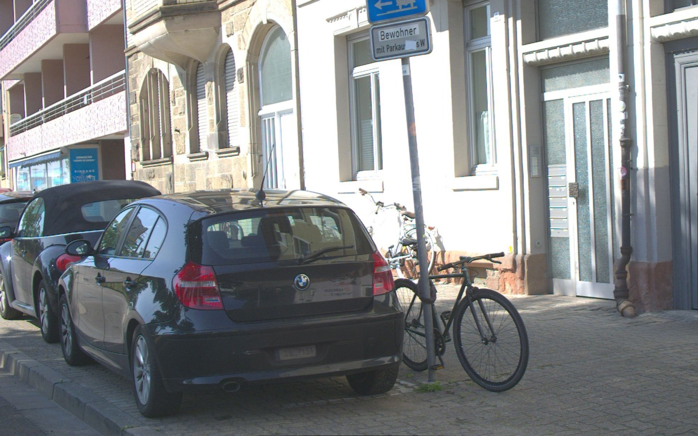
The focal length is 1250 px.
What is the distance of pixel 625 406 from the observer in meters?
7.55

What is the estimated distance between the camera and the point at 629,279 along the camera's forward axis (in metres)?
11.4

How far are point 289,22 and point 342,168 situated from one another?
2851mm

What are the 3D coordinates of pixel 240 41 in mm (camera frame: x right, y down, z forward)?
(-1837, -2949, 21520)

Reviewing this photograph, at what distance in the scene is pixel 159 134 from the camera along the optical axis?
1085 inches

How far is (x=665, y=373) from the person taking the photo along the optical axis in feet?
28.0

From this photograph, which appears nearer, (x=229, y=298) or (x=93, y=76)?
(x=229, y=298)

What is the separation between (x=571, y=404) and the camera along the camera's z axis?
779cm

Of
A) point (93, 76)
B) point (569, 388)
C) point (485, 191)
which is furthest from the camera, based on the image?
point (93, 76)

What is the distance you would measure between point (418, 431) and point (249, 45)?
571 inches

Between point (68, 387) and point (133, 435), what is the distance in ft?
6.66

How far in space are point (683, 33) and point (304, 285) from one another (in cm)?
529

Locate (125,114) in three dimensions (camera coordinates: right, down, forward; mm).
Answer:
(-5357, -2395, 30254)

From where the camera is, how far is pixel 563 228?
43.4 feet

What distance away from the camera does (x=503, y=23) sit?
13.6 m

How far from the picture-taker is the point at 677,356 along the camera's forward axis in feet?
30.3

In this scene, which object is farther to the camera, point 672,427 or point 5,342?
point 5,342

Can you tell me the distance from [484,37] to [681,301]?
4.51 meters

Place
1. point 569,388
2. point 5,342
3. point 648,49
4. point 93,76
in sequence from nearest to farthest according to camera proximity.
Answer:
point 569,388 < point 648,49 < point 5,342 < point 93,76

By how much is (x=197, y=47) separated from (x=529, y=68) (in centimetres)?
1038

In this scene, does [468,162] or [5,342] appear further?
[468,162]

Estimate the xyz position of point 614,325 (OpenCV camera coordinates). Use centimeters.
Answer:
(237, 99, 1102)

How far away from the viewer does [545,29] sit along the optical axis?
13207 mm
